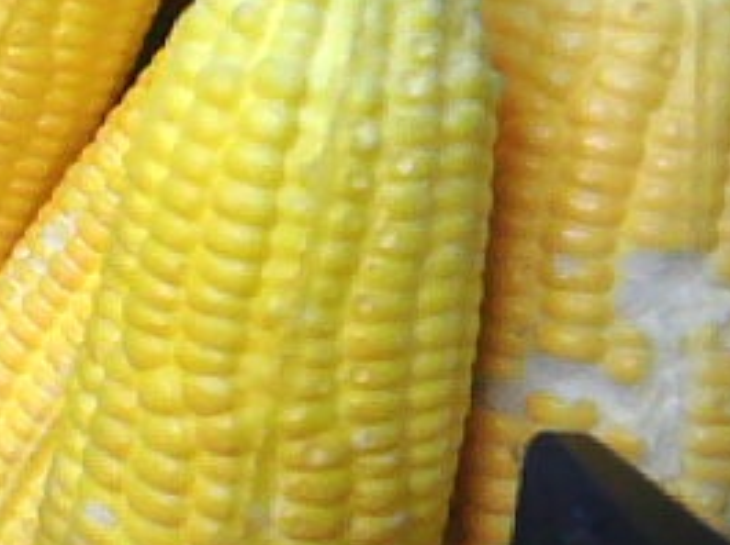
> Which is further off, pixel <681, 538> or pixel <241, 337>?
pixel <241, 337>
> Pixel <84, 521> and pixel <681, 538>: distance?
8.0 cm
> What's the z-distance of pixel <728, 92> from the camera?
17.0 cm
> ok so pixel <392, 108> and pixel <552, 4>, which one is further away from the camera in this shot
pixel <552, 4>
